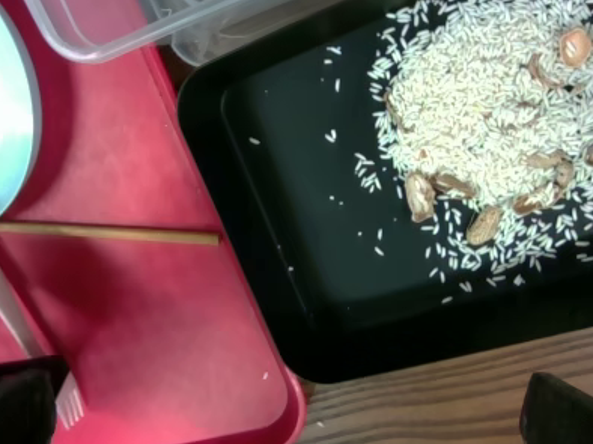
how far ahead along the gripper direction is the black tray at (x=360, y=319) 17.7 cm
State whether the thin wooden chopstick appears left or right of the gripper. left
how far in front of the tool tip is the thin wooden chopstick, along the approach 22.4 cm
left shift needed to align gripper with the black tray? no
